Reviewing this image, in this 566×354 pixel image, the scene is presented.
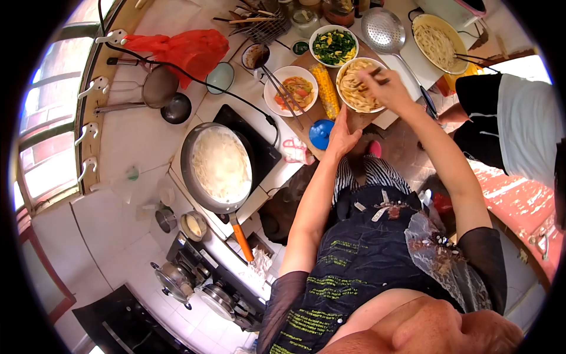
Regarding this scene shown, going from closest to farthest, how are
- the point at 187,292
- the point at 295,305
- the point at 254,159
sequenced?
the point at 295,305 → the point at 254,159 → the point at 187,292

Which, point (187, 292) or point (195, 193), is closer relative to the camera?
point (195, 193)

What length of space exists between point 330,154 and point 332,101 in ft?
0.560

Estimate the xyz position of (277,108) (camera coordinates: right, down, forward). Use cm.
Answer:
(-4.8, -22.5, 50.7)

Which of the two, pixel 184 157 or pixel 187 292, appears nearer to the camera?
pixel 184 157

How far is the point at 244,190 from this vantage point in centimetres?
61.4

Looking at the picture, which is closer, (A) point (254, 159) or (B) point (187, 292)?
(A) point (254, 159)

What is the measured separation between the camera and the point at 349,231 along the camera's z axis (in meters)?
0.284

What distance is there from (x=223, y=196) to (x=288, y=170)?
0.858ft

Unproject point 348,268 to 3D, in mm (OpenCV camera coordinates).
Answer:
(77, 117, 227)

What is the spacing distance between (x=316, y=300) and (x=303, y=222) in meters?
0.179

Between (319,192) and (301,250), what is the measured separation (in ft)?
0.438

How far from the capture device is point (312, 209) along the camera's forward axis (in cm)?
37.5

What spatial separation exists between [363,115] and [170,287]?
1182mm

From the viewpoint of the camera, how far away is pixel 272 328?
18.2cm

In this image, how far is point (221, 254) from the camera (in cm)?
88.4

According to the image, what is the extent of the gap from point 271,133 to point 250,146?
84 millimetres

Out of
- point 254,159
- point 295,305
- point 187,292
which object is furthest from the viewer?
point 187,292

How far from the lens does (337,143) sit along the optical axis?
426 millimetres

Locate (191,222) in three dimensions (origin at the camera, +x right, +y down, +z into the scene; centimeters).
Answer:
(-54.6, 20.5, 85.4)

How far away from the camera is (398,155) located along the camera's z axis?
1.178 metres

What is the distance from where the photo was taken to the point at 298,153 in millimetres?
549

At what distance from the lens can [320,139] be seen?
0.531 m
